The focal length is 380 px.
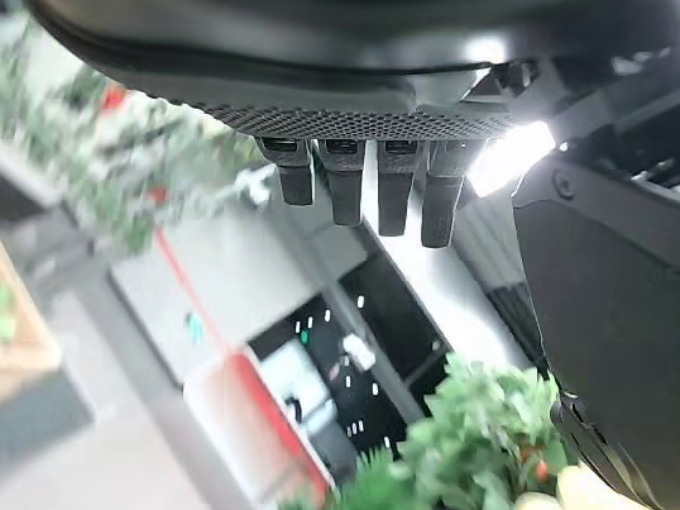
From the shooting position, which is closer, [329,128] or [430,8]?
[430,8]

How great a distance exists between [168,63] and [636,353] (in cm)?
8.7

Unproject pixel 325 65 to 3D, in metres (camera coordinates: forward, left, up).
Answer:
(0.052, 0.002, 0.025)

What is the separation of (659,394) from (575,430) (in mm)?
43

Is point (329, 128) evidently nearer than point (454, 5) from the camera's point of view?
No

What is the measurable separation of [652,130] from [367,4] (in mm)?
40

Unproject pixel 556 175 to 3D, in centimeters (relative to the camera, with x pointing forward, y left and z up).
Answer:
(6.2, -3.6, 1.3)

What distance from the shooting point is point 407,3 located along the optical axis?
0.04m

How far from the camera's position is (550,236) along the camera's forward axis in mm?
70

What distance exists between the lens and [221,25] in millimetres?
49

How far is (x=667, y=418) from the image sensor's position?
0.07m

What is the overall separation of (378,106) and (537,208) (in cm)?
3.6

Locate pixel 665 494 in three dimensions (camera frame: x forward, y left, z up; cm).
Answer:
(7.9, -7.1, -5.2)

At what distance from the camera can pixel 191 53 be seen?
0.05m

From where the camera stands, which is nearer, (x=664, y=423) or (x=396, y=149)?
(x=664, y=423)

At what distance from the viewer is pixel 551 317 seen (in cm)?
8.1

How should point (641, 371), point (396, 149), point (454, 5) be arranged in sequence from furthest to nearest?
point (396, 149) → point (641, 371) → point (454, 5)

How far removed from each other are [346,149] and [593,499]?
0.15 meters

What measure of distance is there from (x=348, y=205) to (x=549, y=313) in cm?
10.4

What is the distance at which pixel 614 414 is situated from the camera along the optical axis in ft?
0.25

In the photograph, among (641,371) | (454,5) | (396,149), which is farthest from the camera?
(396,149)

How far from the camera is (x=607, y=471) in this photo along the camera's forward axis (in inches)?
3.78

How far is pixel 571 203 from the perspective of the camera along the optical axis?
62mm
